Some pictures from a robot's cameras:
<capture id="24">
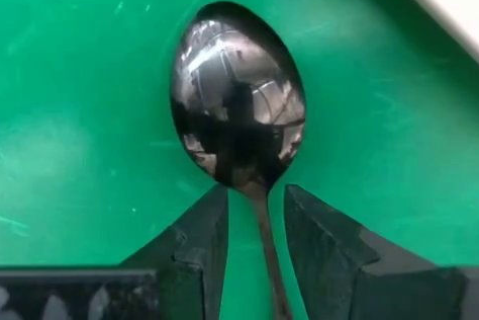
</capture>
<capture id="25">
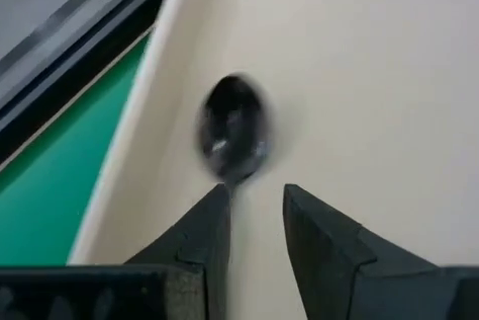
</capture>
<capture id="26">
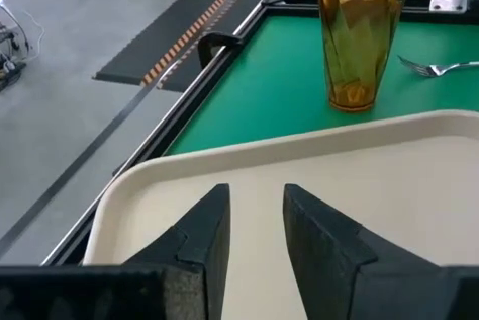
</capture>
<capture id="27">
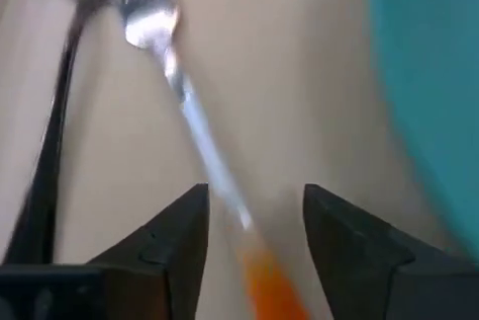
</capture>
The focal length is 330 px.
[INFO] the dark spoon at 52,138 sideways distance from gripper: 3.1 inches left
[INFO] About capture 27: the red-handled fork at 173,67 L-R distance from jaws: 1.3 inches left
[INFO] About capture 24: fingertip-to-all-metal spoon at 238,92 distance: 1.4 inches
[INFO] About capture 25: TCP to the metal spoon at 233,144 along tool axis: 2.6 inches
